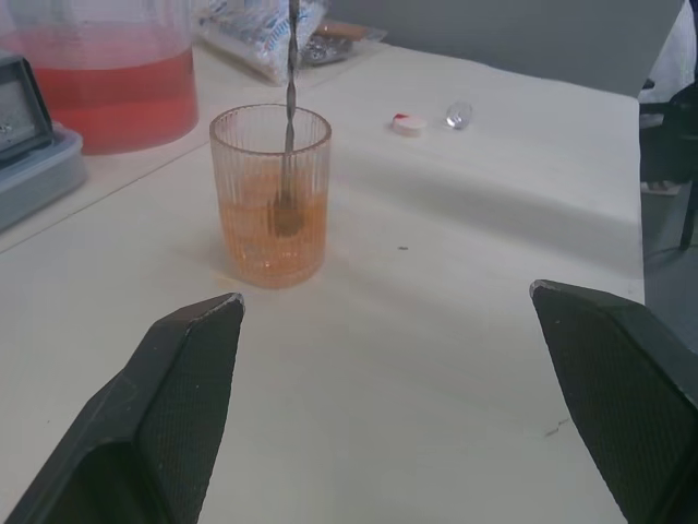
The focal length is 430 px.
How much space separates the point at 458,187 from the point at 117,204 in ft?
0.929

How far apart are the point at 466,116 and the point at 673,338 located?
46.9 cm

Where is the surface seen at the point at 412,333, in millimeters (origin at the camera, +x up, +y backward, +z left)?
(-41, -251, -37)

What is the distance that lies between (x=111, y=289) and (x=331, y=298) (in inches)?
5.30

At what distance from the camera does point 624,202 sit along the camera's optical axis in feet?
1.253

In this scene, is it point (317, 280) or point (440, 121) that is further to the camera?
point (440, 121)

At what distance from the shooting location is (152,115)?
38.1 centimetres

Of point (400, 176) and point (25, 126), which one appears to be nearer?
point (25, 126)

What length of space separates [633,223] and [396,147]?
22.2 centimetres

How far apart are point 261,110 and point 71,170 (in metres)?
0.170

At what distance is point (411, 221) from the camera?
33.8cm

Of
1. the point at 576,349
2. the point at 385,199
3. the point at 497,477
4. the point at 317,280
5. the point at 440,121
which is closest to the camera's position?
the point at 576,349

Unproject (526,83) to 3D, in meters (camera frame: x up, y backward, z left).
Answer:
(0.263, -0.627, -0.262)

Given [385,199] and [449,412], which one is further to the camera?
[385,199]

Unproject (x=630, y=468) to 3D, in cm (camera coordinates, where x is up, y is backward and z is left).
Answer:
(-3.3, -6.9, -4.6)

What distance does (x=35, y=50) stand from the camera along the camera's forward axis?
0.321 metres

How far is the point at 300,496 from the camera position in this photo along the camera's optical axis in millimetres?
177

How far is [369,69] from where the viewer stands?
24.57 inches

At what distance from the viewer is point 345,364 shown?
0.231m

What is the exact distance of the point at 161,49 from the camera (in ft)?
1.207

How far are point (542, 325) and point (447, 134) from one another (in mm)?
407

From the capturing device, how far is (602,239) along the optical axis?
335 millimetres

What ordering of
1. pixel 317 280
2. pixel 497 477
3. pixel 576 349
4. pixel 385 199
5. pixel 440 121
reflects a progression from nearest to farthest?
pixel 576 349 → pixel 497 477 → pixel 317 280 → pixel 385 199 → pixel 440 121
